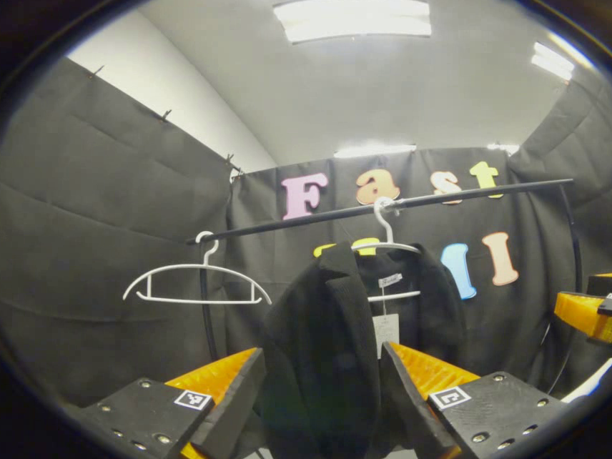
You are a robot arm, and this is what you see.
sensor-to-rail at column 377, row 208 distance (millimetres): 428
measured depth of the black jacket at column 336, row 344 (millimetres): 268
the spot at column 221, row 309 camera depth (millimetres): 1122
